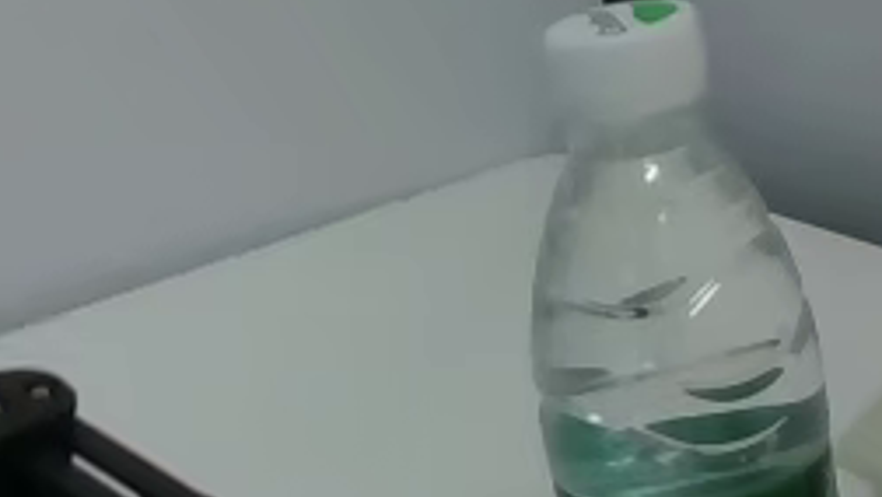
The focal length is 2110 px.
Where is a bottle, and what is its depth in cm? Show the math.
Pixel: (680, 365)
Edges: (548, 440), (825, 398)
Span in pixels = sqrt((825 - 548)**2 + (440 - 398)**2) = 280 px
Real span ~ 5.7 cm
Depth = focal length * real span / span in pixels = 2110 * 5.7 / 280 = 43.0 cm
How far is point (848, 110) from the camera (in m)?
0.822
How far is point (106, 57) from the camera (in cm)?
87.5
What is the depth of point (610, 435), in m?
0.432
